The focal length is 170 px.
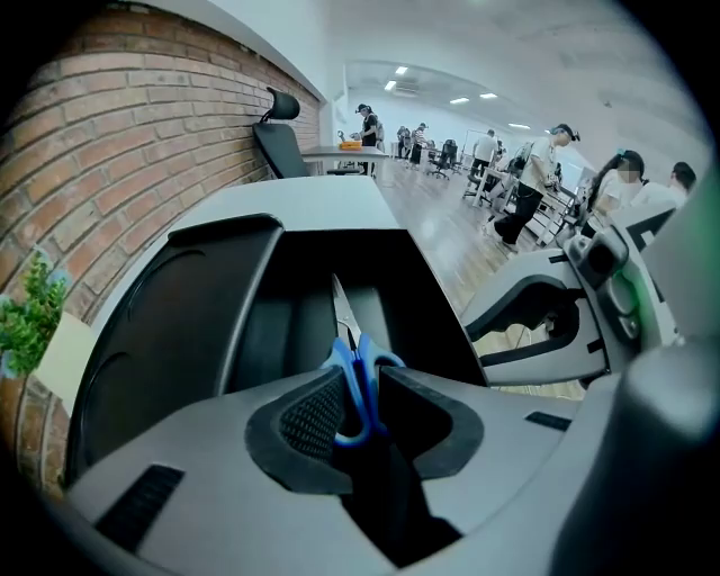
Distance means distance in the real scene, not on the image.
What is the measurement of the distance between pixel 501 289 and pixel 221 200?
73.4cm

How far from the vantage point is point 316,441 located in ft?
0.228

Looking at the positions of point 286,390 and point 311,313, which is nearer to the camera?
point 286,390

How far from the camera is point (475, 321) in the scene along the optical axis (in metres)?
0.104

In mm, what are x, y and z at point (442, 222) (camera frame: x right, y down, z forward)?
(1196, -912, 2200)

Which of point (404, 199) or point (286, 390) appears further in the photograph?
point (404, 199)

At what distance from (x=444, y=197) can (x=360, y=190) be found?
3.382 meters

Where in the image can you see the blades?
(340, 309)

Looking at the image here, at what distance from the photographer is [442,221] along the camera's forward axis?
2227 mm

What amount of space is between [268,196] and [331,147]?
6.531ft

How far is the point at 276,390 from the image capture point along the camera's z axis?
7.0 cm

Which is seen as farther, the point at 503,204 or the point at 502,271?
the point at 503,204

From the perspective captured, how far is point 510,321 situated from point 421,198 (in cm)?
328.5

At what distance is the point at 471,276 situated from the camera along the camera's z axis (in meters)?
1.463

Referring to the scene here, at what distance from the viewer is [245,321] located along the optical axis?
0.261 ft

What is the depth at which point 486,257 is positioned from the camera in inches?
66.95

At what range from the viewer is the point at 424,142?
383.3 cm

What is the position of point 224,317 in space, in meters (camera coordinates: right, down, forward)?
(-0.074, 0.018, 0.078)
